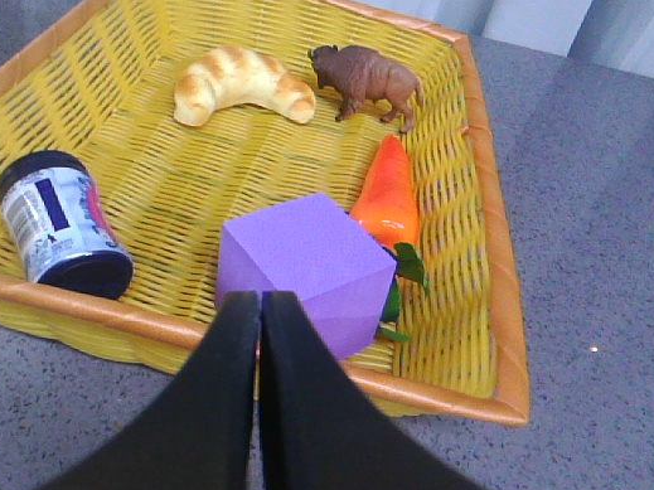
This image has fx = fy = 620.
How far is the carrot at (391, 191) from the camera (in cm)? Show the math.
Actual span ≈ 3.5 cm
Edge pixels: (358, 198), (413, 188)
Span in pixels = √((413 − 358)² + (198 − 188)²) = 56 px
Distance = focal length × actual span ÷ span in pixels = 620 × 3.5 ÷ 56 = 38.8 cm
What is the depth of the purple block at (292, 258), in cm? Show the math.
Actual span ≈ 8.4 cm
Edge pixels: (224, 228), (385, 300)
Span in pixels = √((385 − 224)² + (300 − 228)²) = 176 px
Distance = focal length × actual span ÷ span in pixels = 620 × 8.4 ÷ 176 = 29.6 cm
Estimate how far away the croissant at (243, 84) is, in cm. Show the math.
Actual span ≈ 10.3 cm
Edge pixels: (176, 86), (307, 83)
Span in pixels = √((307 − 176)² + (86 − 83)²) = 131 px
Distance = focal length × actual span ÷ span in pixels = 620 × 10.3 ÷ 131 = 48.7 cm
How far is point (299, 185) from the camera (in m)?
0.424
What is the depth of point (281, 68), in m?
0.481
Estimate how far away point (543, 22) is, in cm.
68.3
